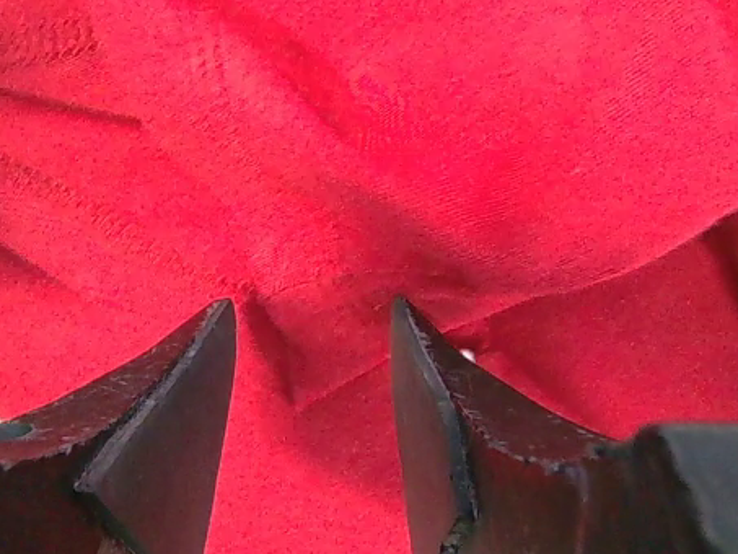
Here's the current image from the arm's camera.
(1) Give me the depth of the spot at (328,126). Measure in centimetres.
Solution: Estimated at 12.8 cm.
(2) Give me the depth of the spot at (510,312). Measure in centimetres.
Solution: Estimated at 15.4 cm.
(3) Give me the depth of the spot at (59,176). Measure in centimetres.
Solution: Estimated at 15.3 cm.
(4) Give me the depth of the spot at (171,137). Measure in centimetres.
Solution: Estimated at 13.6 cm.
(5) Give me the depth of the spot at (132,121). Measure in centimetres.
Solution: Estimated at 14.8 cm.
